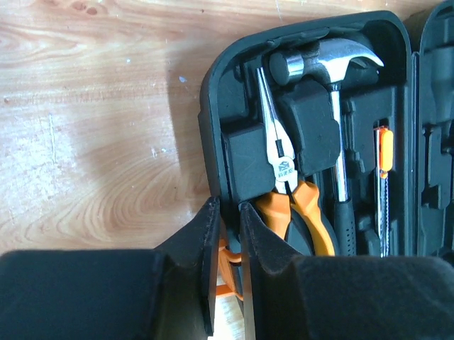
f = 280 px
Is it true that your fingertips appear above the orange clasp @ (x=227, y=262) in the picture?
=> yes
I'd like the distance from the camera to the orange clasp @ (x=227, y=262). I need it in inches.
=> 5.8
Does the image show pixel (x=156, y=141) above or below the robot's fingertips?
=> above
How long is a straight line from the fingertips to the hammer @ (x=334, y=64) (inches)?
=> 4.0
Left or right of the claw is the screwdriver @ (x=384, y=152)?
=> right
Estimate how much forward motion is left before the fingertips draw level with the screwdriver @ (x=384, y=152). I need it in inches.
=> 2.0
